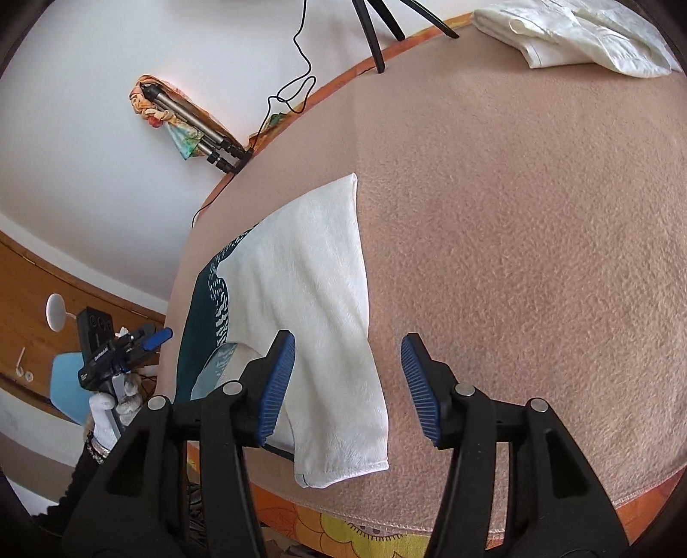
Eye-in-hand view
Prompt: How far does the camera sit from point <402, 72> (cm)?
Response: 26.4 cm

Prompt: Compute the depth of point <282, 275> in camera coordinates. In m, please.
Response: 0.204 m

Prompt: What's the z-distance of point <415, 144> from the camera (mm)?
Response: 197 mm

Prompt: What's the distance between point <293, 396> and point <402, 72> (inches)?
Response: 14.5 in

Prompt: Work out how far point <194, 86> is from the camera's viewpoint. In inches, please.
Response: 15.0 in

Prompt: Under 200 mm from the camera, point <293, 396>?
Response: yes

